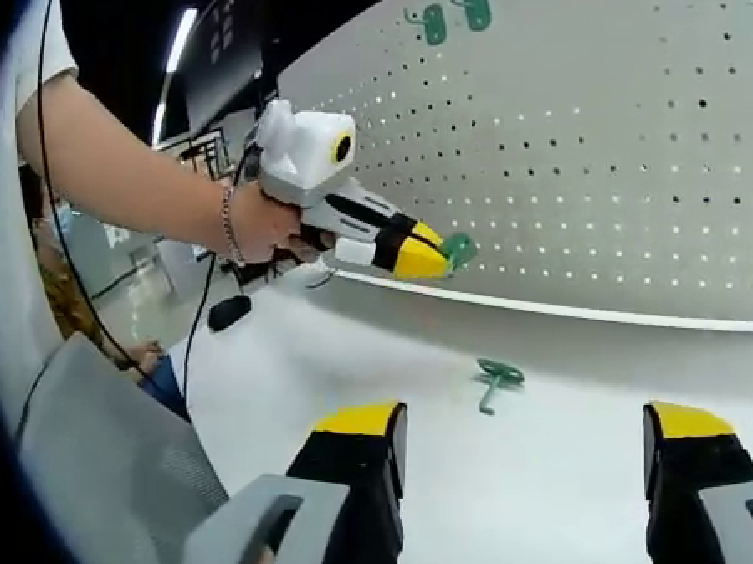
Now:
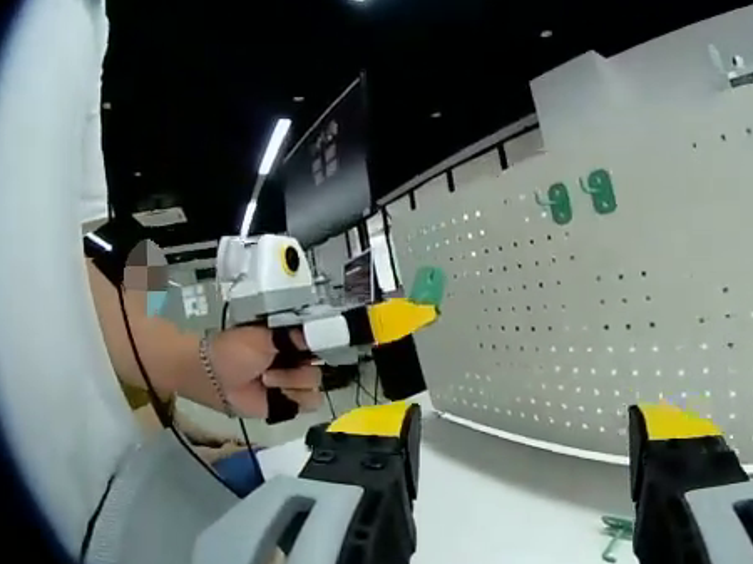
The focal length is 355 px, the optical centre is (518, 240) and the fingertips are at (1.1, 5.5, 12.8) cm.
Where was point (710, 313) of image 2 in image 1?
[610, 165]
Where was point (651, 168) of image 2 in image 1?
out of view
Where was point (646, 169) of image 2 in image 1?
out of view
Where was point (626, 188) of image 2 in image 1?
[504, 6]
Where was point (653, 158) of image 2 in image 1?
out of view
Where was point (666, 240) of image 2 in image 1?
[546, 58]
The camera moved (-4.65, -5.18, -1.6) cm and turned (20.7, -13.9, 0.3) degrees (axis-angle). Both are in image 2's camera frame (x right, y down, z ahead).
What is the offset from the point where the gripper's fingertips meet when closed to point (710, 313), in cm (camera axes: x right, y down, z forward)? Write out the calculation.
Match in image 1: (610, 165)
Lens distortion: too large to triangulate
Depth by eye ≈ 28.5 cm
Right of the camera ≈ 17.4 cm
Down from the camera ≈ 6.7 cm
From the fingertips = (right, down, depth) - fingertips = (17.4, 6.7, 28.5) - (1.1, 5.5, 12.8) = (16.3, 1.2, 15.7) cm
Between the fingers? no
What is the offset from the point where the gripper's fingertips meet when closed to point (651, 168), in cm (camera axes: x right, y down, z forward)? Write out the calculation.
Match in image 1: out of view, so can't triangulate
Depth by eye ≈ 30.9 cm
Right of the camera ≈ 12.4 cm
Down from the camera ≈ -6.8 cm
From the fingertips = (right, down, depth) - fingertips = (12.4, -6.8, 30.9) - (1.1, 5.5, 12.8) = (11.3, -12.3, 18.1) cm
Between the fingers? no
